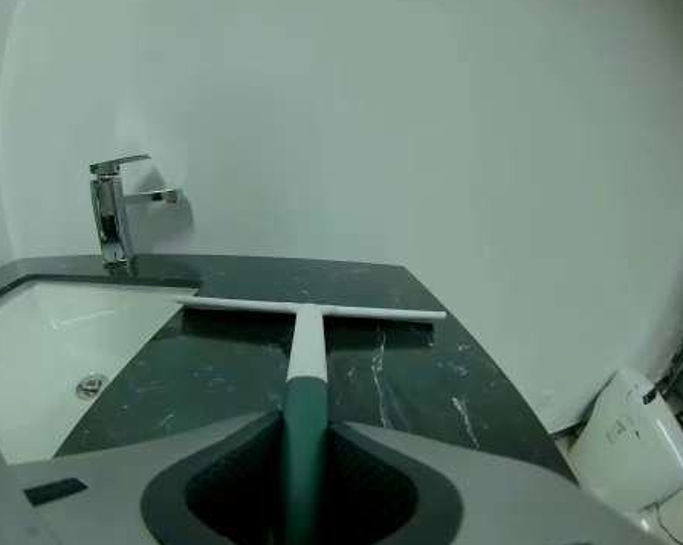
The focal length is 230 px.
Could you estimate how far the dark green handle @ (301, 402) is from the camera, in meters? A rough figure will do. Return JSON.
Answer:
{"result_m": 0.09}
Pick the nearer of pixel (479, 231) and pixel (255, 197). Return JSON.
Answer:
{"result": "pixel (255, 197)"}
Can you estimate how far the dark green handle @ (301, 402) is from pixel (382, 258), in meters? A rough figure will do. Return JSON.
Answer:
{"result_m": 0.32}
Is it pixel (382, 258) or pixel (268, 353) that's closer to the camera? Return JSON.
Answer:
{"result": "pixel (268, 353)"}
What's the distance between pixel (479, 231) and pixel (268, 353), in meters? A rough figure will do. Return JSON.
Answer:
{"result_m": 0.40}
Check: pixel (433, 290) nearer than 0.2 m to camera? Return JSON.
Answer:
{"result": false}
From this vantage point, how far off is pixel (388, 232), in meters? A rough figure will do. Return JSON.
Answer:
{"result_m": 0.37}
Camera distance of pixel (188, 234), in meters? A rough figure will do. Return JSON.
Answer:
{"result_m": 0.34}
